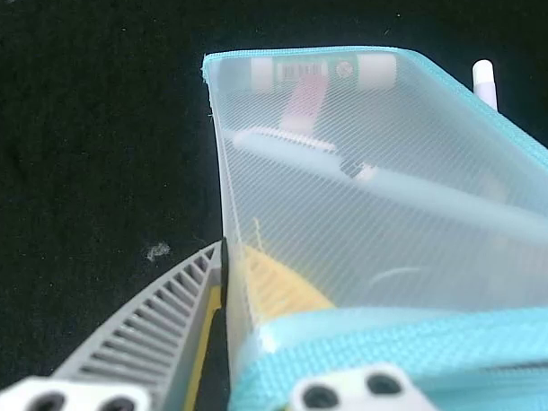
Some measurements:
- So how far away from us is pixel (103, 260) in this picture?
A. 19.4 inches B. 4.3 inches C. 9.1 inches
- C.
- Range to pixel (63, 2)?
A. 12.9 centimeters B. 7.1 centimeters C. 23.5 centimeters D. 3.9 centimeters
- C.
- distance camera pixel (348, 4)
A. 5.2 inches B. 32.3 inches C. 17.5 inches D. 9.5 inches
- D.
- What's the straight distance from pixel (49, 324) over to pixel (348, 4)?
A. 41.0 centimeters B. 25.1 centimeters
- B.
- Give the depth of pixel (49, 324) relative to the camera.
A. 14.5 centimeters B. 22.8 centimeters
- B.
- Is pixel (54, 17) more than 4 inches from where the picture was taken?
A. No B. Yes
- B.
